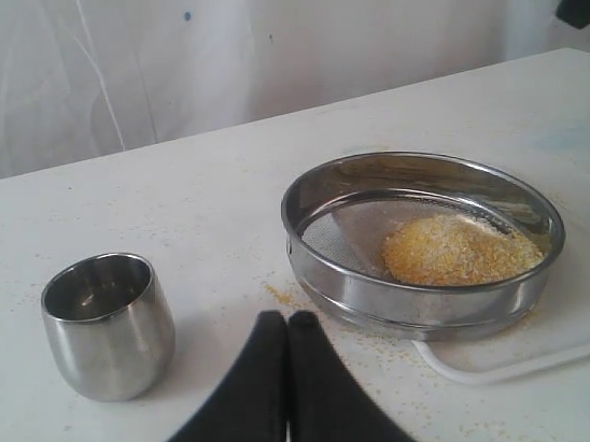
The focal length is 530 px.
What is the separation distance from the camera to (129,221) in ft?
1.77

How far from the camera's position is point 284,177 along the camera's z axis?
1.951ft

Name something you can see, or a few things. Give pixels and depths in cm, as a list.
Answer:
- steel cup [107, 323]: 30.4 cm
- sieve [421, 244]: 45.4 cm

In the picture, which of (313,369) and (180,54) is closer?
(313,369)

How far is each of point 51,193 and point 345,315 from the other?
0.41m

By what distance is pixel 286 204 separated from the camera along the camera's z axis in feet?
1.39

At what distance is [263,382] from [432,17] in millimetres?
866

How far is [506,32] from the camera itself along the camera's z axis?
910 millimetres

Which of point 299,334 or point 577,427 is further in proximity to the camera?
point 577,427

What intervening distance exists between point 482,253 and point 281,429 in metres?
0.38

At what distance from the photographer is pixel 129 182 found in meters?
0.62

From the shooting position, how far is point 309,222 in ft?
1.54

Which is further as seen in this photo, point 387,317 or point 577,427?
point 387,317

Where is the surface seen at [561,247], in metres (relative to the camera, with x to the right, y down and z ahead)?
(0.174, 0.017, 0.357)

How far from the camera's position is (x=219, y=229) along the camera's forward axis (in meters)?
0.51

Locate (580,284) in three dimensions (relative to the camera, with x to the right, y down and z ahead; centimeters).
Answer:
(21.2, 4.7, 40.6)

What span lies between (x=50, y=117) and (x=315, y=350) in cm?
73.0

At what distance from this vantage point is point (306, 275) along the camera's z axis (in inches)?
15.67
